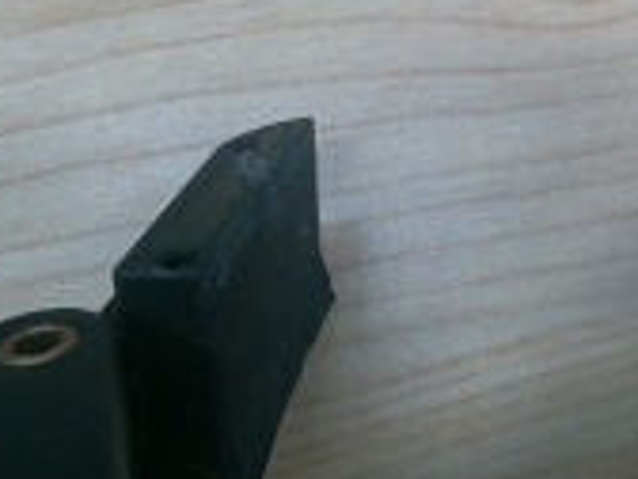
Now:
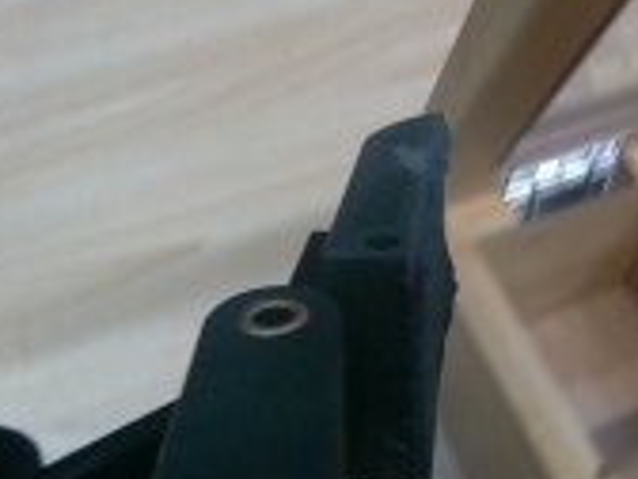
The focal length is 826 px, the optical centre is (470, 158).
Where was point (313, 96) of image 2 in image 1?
out of view
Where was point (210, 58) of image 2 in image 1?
out of view
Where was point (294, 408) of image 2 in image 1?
on the gripper
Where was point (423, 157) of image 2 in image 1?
on the gripper
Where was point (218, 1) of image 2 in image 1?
out of view
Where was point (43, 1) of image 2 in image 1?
out of view
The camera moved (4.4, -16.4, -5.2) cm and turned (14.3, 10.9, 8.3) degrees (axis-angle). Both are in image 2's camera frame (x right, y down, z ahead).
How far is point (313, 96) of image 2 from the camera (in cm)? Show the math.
Same point in image 1: out of view, so can't triangulate
Estimated depth: about 34.7 cm
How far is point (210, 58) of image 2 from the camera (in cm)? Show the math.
Same point in image 1: out of view, so can't triangulate
Estimated depth: about 35.6 cm
